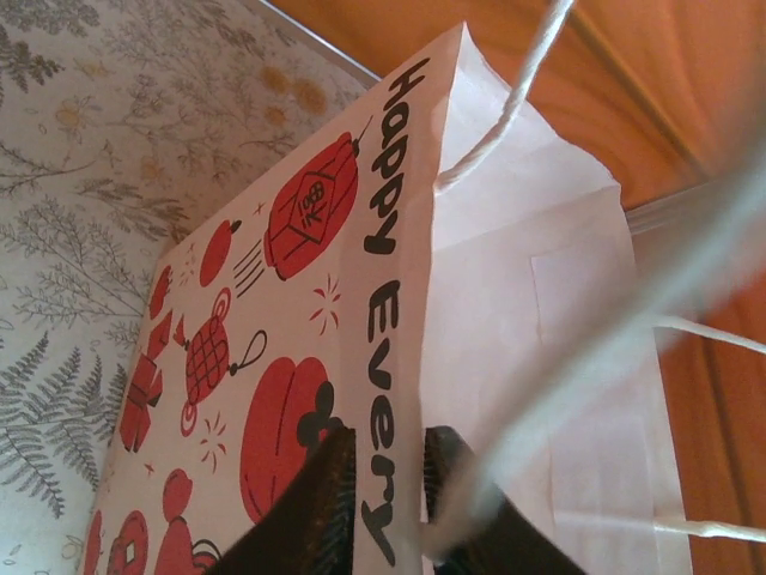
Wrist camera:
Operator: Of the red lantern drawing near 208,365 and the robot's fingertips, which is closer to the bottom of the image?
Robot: The robot's fingertips
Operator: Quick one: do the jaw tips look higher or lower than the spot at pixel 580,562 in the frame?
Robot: Higher
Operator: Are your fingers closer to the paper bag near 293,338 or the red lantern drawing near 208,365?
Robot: The paper bag
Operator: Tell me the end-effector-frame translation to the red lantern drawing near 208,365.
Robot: Left by 3.2 inches, down by 2.0 inches and forward by 3.9 inches
